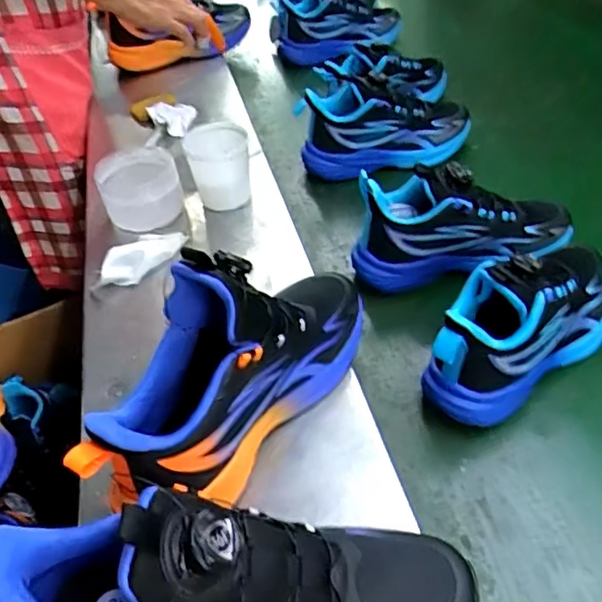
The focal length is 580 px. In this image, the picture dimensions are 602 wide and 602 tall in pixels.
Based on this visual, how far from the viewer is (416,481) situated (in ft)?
1.468

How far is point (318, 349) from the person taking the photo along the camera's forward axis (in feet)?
1.497

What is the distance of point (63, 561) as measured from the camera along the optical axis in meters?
0.326

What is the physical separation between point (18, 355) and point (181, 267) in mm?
587

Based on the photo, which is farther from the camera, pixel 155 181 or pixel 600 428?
pixel 155 181

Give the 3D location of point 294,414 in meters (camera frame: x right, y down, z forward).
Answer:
(-0.006, 0.092, 0.468)

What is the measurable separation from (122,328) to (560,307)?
1.304 feet

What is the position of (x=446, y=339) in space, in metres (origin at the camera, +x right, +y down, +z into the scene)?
(0.105, 0.028, 0.417)

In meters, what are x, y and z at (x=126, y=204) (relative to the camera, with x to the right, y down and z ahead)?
(-0.198, -0.109, 0.654)

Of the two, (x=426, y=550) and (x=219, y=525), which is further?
(x=426, y=550)

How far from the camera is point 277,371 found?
0.417m

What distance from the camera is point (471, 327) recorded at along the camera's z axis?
1.373 ft

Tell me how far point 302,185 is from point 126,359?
1.097 feet

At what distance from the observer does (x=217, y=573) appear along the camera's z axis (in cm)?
26.2

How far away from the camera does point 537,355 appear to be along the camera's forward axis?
457 millimetres

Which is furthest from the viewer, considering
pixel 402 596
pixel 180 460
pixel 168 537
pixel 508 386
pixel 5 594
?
pixel 508 386

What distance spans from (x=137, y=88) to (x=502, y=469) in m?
0.886

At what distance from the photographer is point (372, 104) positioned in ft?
2.263

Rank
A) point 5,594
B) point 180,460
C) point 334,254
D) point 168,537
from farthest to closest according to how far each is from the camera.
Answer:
point 334,254 > point 180,460 > point 5,594 > point 168,537

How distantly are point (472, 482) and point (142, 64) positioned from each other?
893 millimetres

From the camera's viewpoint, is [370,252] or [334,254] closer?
[370,252]

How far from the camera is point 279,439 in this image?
1.528 feet
